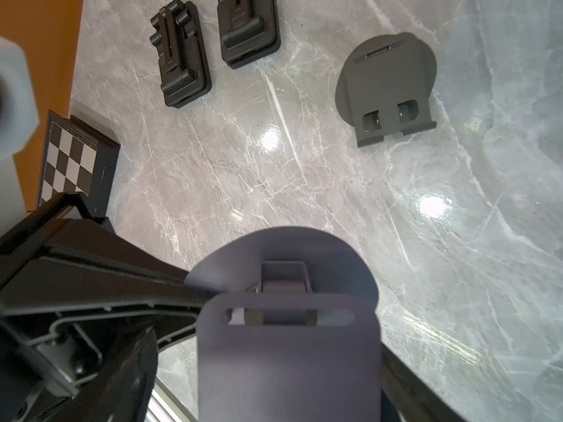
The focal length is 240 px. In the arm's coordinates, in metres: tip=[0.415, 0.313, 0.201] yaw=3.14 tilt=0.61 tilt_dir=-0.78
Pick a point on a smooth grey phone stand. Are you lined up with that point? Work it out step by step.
Smooth grey phone stand: pixel (386, 80)
Spot straight below the gripper: (257, 341)
Error right in the image ≈ 0.047 m
Error up in the image ≈ 0.151 m
Image right, in the arm's axes = (cos(yaw), sin(yaw)) = (cos(3.14), sin(3.14)) = (-1.000, 0.002)
Image up, in the arm's axes = (-sin(yaw), cos(yaw)) = (-0.002, -1.000)
Move = error right × image right + error up × image up = 0.047 × (-1.000, 0.002) + 0.151 × (-0.002, -1.000) = (-0.047, -0.151) m
Goal = tip + move = (0.415, 0.313) + (-0.047, -0.151) = (0.368, 0.162) m
Distance to move = √((-0.047)² + (-0.151)²) = 0.158 m
Lined up (within 0.02 m)? 0.158 ≥ 0.02, so no
